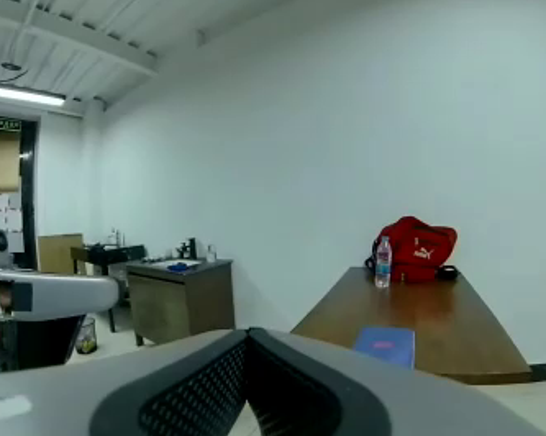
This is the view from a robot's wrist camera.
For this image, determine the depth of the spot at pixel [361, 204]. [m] Roughly 1.42 m.
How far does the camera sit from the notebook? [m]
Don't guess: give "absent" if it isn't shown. Roughly 0.54 m.
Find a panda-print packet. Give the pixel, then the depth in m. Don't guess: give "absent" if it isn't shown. absent
